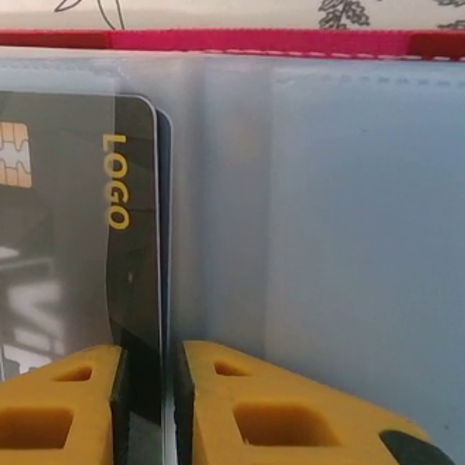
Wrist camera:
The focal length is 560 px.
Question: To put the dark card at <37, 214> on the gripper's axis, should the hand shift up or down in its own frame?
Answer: up

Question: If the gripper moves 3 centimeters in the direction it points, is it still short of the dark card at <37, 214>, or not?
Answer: no

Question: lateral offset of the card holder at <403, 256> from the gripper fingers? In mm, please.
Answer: right 33 millimeters

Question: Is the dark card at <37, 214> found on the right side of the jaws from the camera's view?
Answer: no

